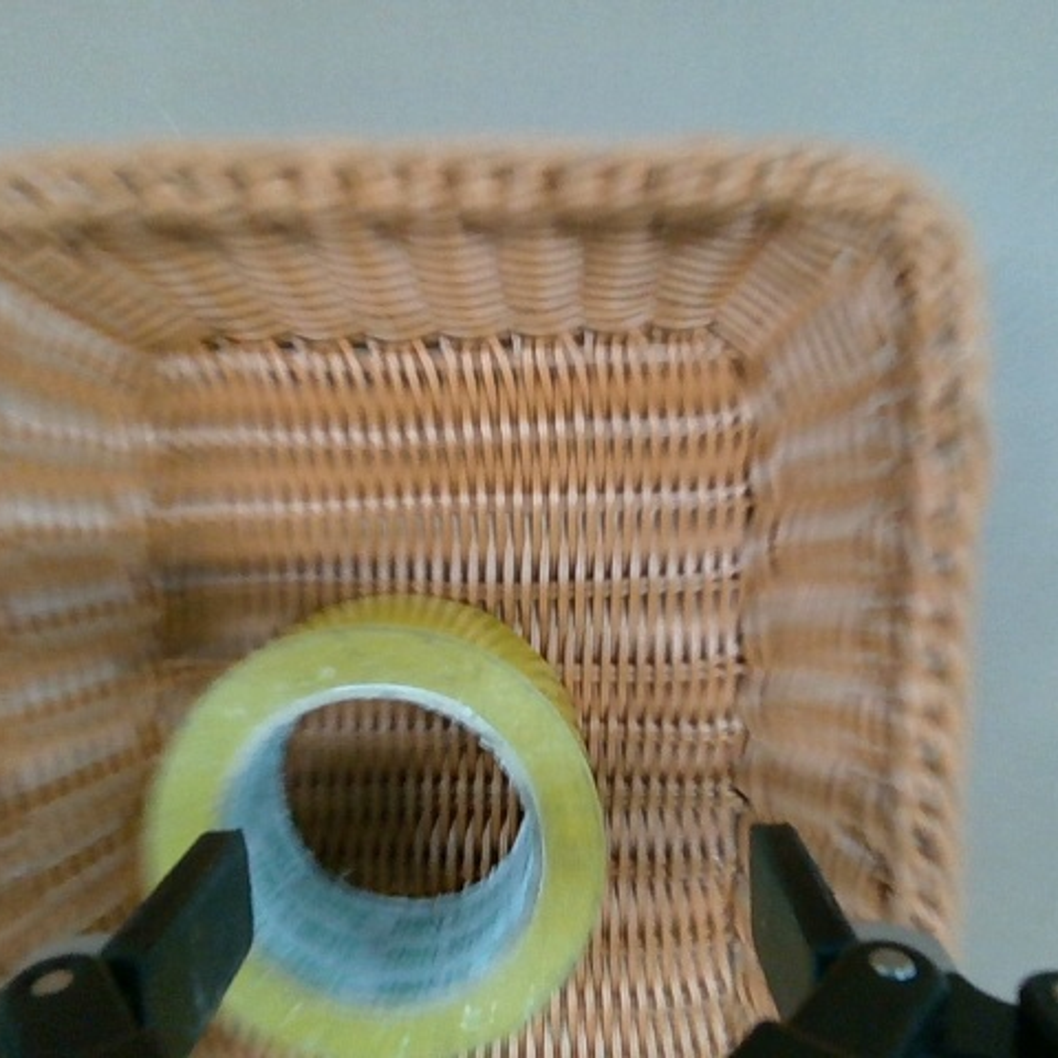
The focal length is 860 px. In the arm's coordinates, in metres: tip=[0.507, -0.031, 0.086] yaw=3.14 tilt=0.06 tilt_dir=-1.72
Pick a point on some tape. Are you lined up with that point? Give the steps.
Tape: pixel (353, 970)
Where the gripper would land: (505, 801)
Offset right in the picture ≈ -0.039 m
Offset up in the picture ≈ -0.051 m
Picture right, in the arm's axes = (cos(yaw), sin(yaw)) = (cos(3.14), sin(3.14)) = (-1.000, 0.002)
Picture up, in the arm's axes = (-sin(yaw), cos(yaw)) = (-0.002, -1.000)
Move = offset right * picture right + offset up * picture up = -0.039 * (-1.000, 0.002) + (-0.051) * (-0.002, -1.000) = (0.039, 0.051) m
Target = tip + move = (0.507, -0.031) + (0.039, 0.051) = (0.546, 0.020) m
Distance to move = sqrt(0.039^2 + 0.051^2) = 0.064 m
Lined up (within 0.02 m)? 0.064 >= 0.02, so no
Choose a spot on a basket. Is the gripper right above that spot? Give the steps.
Basket: pixel (642, 406)
Where the gripper would land: (505, 801)
Offset right in the picture ≈ 0.037 m
Offset up in the picture ≈ 0.090 m
Picture right, in the arm's axes = (cos(yaw), sin(yaw)) = (cos(3.14), sin(3.14)) = (-1.000, 0.002)
Picture up, in the arm's axes = (-sin(yaw), cos(yaw)) = (-0.002, -1.000)
Move = offset right * picture right + offset up * picture up = 0.037 * (-1.000, 0.002) + 0.090 * (-0.002, -1.000) = (-0.037, -0.090) m
Target = tip + move = (0.507, -0.031) + (-0.037, -0.090) = (0.470, -0.121) m
Distance to move = sqrt((-0.037)^2 + (-0.090)^2) = 0.097 m
Lined up (within 0.02 m)? 0.097 >= 0.02, so no
